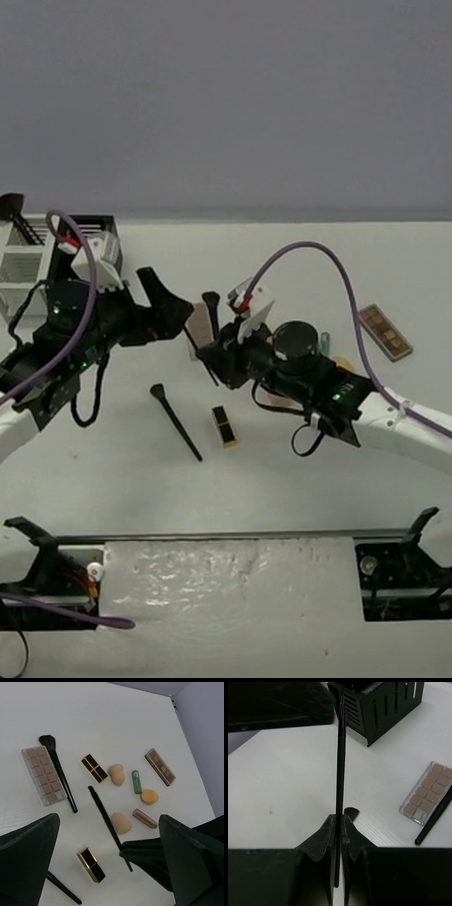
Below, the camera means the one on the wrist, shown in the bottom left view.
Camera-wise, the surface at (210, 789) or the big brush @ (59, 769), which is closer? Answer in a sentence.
Of the surface at (210, 789) and the big brush @ (59, 769), the one in front from the camera's view is the big brush @ (59, 769).
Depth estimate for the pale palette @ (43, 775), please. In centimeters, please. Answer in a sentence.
In camera coordinates, the pale palette @ (43, 775) has a depth of 38.6 centimeters.
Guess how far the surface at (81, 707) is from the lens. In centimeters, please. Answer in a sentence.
From the viewpoint of this photo, the surface at (81, 707) is 50.5 centimeters away.
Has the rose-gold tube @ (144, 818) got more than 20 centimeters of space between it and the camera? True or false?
True.
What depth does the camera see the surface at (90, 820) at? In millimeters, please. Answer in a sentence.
The z-distance from the camera to the surface at (90, 820) is 422 millimeters.
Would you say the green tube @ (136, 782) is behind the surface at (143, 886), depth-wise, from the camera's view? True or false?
True.
